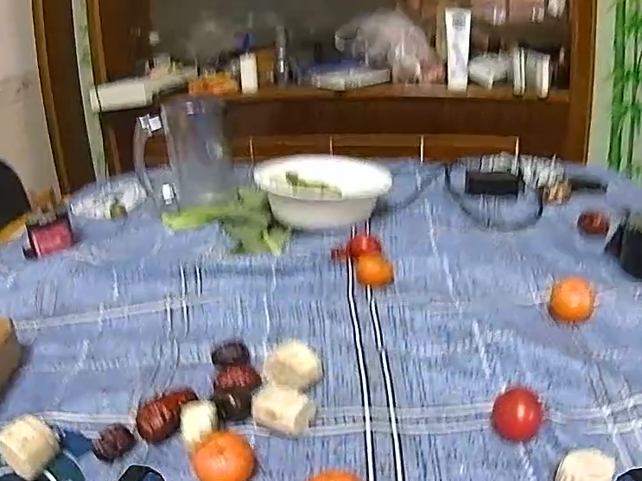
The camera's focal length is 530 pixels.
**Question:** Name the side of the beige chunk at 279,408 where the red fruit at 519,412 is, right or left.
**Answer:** right

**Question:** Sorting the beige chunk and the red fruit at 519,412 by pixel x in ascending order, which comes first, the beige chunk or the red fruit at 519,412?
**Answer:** the beige chunk

